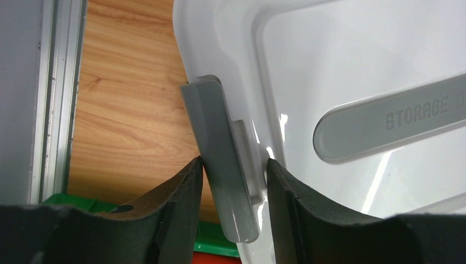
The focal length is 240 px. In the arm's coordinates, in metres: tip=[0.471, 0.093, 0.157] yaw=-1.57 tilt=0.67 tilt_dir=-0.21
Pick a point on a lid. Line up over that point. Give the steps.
Lid: pixel (338, 71)
Going straight down, the gripper lands at: (235, 162)
Error right in the picture ≈ 0.057 m
Error up in the picture ≈ 0.056 m
Picture right, in the arm's axes = (cos(yaw), sin(yaw)) = (cos(-1.57), sin(-1.57)) = (0.001, -1.000)
Picture up, in the arm's axes = (-sin(yaw), cos(yaw)) = (1.000, 0.001)
Move = error right · picture right + error up · picture up = 0.057 · (0.001, -1.000) + 0.056 · (1.000, 0.001) = (0.056, -0.057) m
Goal = tip + move = (0.471, 0.093) + (0.056, -0.057) = (0.527, 0.036) m
Distance to move = √(0.056² + (-0.057)²) = 0.080 m
Lined up already (within 0.02 m)? 0.080 ≥ 0.02, so no
